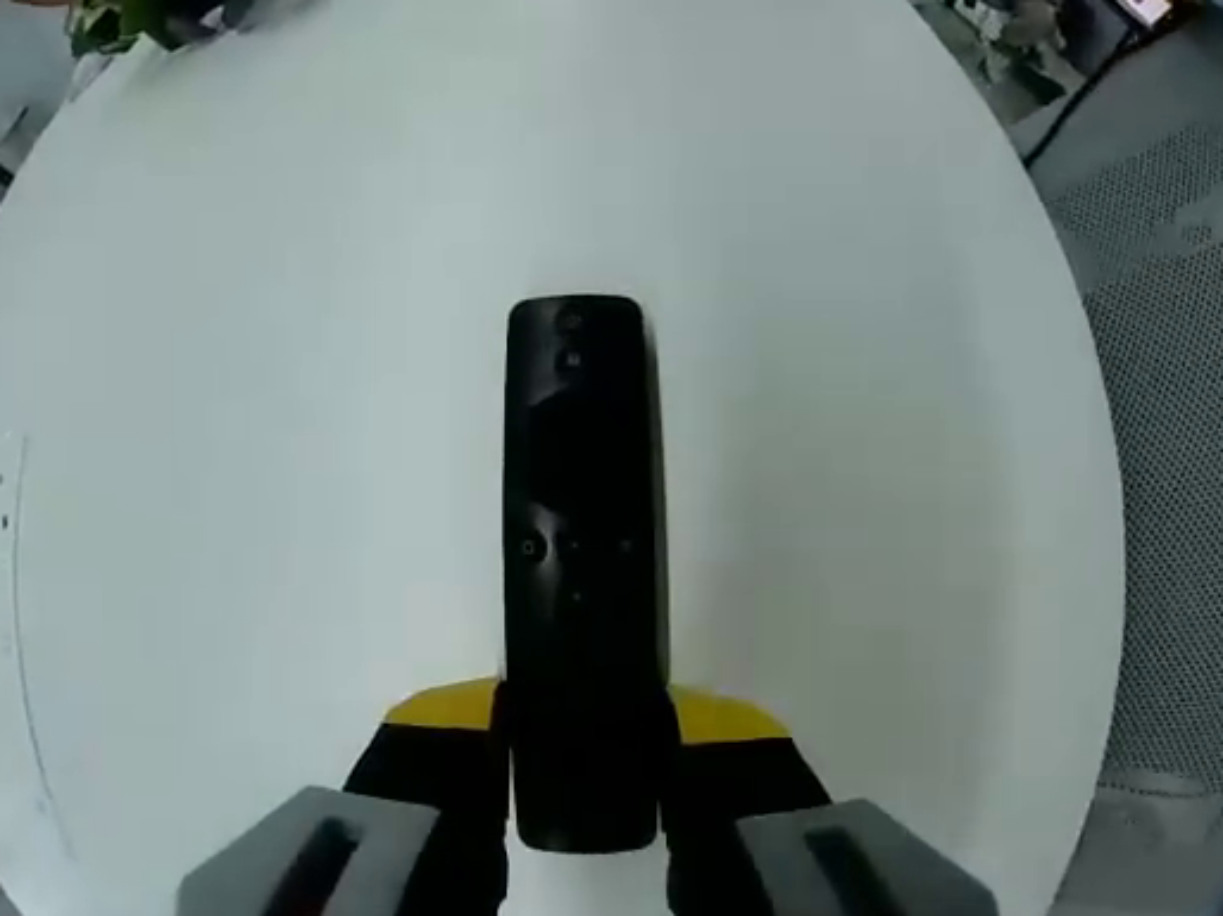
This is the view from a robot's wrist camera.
Let me know the depth of the black remote control. I need it in cm. No need to be exact. Tell me briefly.
Maybe 11 cm.
Measure the width of the black remote control from the image. I need it in cm. No need to be exact. Tell me briefly.
4 cm, roughly.
Between the white table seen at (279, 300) and the black remote control seen at (579, 562), what's the distance (cm)? No need to be exact. Answer in a sentence.
My estimate is 15 cm.
